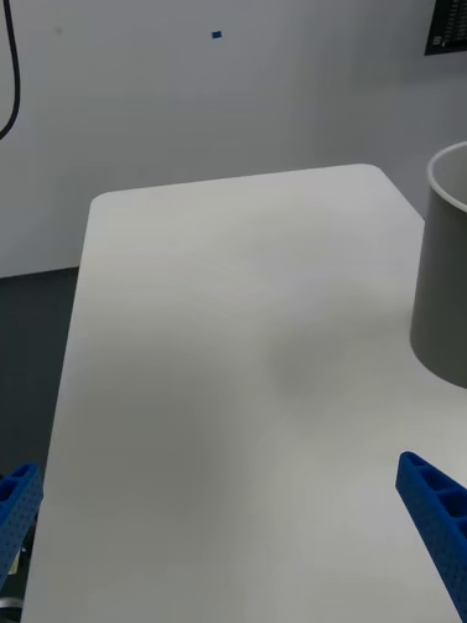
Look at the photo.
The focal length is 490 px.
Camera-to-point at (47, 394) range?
~4.7 ft.
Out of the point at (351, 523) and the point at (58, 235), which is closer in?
The point at (351, 523).
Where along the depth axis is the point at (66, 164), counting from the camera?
~5.5 ft.
